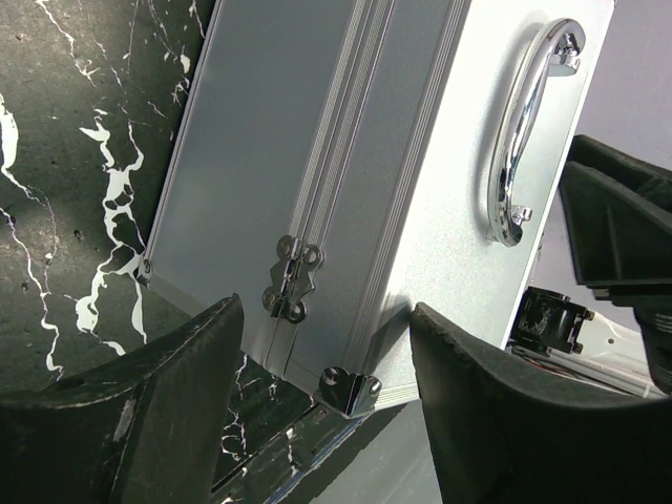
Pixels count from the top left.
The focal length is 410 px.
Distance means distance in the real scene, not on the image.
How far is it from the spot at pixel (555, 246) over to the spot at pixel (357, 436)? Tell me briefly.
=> Best guess: 59.7 centimeters.
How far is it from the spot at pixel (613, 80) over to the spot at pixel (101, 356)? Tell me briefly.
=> Best guess: 80.2 centimeters.
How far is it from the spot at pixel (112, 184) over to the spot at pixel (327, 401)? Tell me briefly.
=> Best guess: 16.0 centimeters.
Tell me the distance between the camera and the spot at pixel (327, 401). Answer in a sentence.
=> It's about 13.5 centimeters away.
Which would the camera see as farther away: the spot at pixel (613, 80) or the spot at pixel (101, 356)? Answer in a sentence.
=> The spot at pixel (613, 80), it's more distant.
